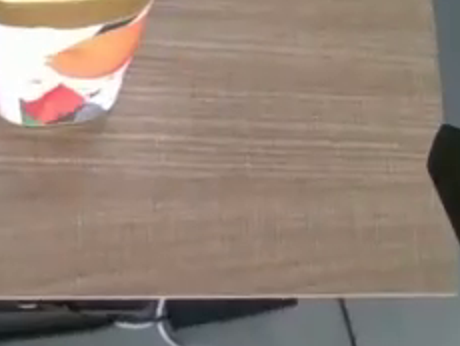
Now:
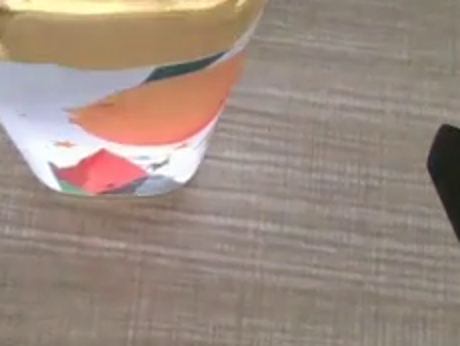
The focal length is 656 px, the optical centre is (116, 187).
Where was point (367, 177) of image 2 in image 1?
[232, 97]
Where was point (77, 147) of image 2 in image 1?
[48, 80]
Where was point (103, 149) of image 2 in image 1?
[65, 80]
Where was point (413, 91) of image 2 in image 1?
[258, 35]
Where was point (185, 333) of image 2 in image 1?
[118, 218]
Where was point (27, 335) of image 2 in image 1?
[5, 232]
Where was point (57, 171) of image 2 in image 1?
[26, 103]
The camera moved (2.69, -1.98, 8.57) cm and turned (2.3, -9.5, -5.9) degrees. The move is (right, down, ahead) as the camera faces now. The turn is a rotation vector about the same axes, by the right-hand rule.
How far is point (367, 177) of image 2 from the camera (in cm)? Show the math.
Match in image 1: (232, 97)
Lens distortion: small
Corrected for the turn = (232, 97) rotated by (-2.3, 9.5, 5.9) degrees = (356, 139)
Shift in y = 139 - 177 = -38 px
Pixels from centre = 139 - 187 = -48 px
Depth = (focal length * move down - pixels from centre * move ahead) / shift = (656 * (-1.98) - (-48) * 8.57) / (-38) = (-1298.88 - (-411.36)) / (-38) = -887.52 / (-38) = 23.4 cm
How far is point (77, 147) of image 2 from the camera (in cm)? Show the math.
Match in image 1: (48, 80)
Lens distortion: small
Corrected for the turn = (48, 80) rotated by (-2.3, 9.5, 5.9) degrees = (167, 106)
Shift in x = 167 - 77 = 90 px
Pixels from centre = 167 - 116 = 51 px
Depth = (focal length * move right - pixels from centre * move ahead) / shift = (656 * 2.69 - 51 * 8.57) / 90 = (1764.64 - 437.07) / 90 = 1327.57 / 90 = 14.8 cm
